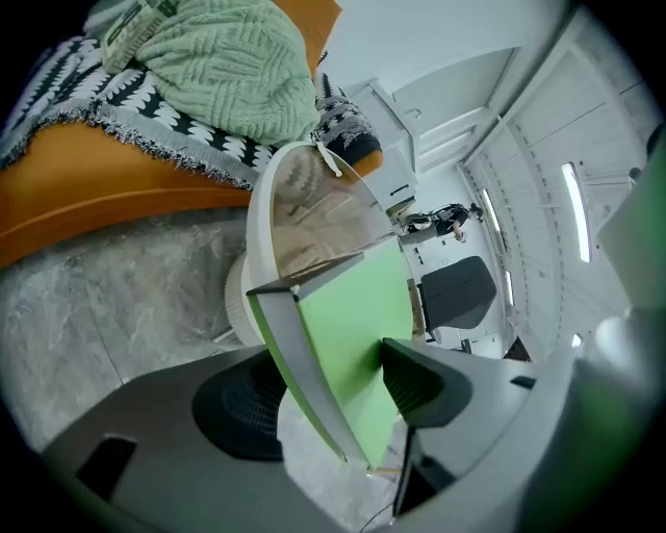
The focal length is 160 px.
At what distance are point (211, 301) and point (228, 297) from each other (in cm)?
11.0

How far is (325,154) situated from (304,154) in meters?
0.068

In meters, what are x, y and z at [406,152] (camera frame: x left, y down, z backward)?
(-0.498, -0.804, -0.911)

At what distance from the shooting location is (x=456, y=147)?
2.483 m

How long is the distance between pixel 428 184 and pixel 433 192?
0.263 meters

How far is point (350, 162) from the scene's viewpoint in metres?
0.507

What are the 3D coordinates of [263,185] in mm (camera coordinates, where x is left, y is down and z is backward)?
(67, -75, -130)

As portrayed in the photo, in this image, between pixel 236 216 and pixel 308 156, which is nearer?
pixel 308 156

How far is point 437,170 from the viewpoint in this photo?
3.469 m

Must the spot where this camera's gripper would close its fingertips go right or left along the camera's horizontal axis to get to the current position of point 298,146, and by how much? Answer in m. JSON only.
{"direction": "left", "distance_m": 0.068}

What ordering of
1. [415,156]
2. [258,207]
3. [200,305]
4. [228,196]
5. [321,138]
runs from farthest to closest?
1. [415,156]
2. [321,138]
3. [200,305]
4. [228,196]
5. [258,207]

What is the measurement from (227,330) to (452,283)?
1.115m

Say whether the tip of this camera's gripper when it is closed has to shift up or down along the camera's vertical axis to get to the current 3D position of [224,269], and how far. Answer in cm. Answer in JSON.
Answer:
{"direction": "up", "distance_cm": 4.3}

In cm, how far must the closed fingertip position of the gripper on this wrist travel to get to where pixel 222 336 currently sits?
49.9

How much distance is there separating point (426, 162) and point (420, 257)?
307.8 centimetres

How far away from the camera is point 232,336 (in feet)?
1.405

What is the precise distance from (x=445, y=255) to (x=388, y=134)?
5.180 m

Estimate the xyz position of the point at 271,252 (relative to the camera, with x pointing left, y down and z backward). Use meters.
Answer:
(0.049, -0.010, -0.114)

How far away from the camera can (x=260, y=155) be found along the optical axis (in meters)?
0.264

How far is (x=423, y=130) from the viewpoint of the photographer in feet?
5.676

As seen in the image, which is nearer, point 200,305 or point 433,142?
point 200,305

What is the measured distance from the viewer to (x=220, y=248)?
48.0 centimetres

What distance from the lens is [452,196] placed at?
146.49 inches

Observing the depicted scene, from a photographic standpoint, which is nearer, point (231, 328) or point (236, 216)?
point (231, 328)

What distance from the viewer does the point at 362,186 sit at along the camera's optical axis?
0.469 m

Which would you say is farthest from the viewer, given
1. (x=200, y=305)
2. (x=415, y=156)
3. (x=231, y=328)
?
(x=415, y=156)

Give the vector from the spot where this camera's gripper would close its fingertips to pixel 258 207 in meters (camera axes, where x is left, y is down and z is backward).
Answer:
(0.073, -0.103, -0.011)
